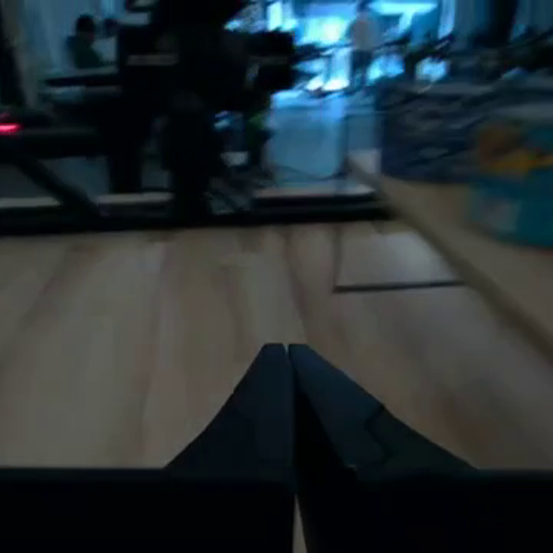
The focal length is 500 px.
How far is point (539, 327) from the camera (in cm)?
18.9
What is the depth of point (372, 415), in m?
0.072
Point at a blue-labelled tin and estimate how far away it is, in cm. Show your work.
Position in the image: (433, 114)
Edges: (436, 182), (439, 83)
Size in pixels = sqrt((439 - 436)**2 + (182 - 83)**2) = 99 px
True size ~ 7.0 cm
Distance = focal length * true size / size in pixels = 500 * 7.0 / 99 = 35.4 cm
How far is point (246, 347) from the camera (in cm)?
44.4
